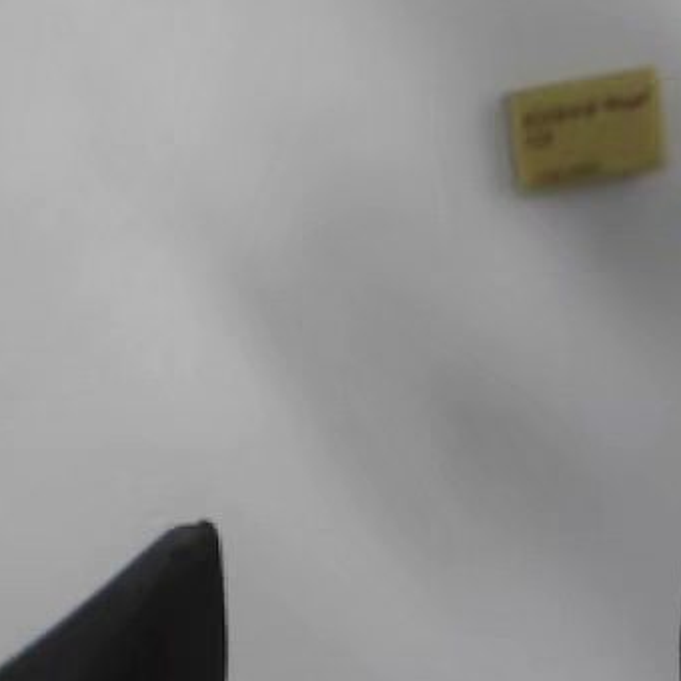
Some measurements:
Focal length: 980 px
What is the maximum extent of the yellow eraser? Roughly is fine.
32 millimetres
Say the depth of the yellow eraser. Roughly is fine.
212 millimetres
Would a 40 millimetres slot accommodate the yellow eraser widthwise? Yes or no?
yes
